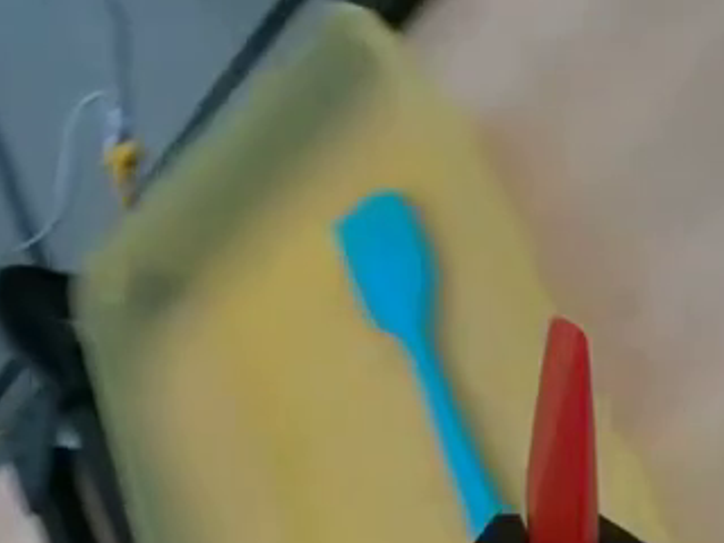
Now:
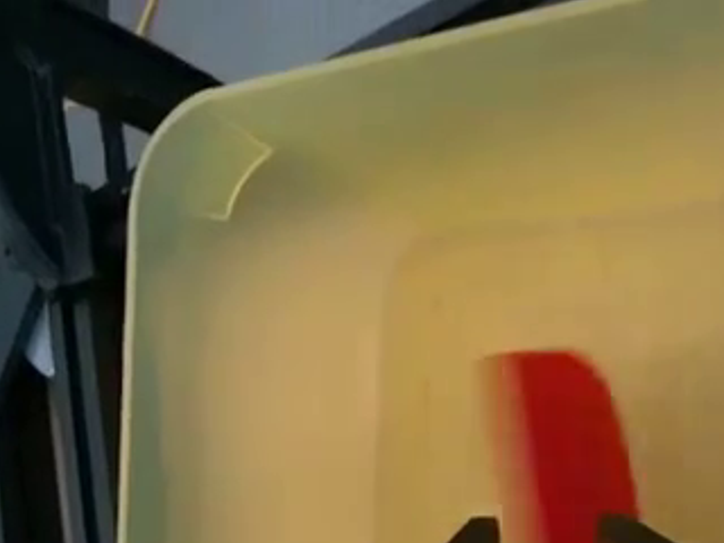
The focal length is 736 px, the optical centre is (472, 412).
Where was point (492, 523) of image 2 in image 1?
on the gripper
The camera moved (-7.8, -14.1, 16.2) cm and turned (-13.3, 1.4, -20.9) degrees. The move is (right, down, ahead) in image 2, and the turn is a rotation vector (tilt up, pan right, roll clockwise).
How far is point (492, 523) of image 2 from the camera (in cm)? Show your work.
In image 1: it moves with the camera, so can't triangulate
Depth by eye ≈ 10.3 cm
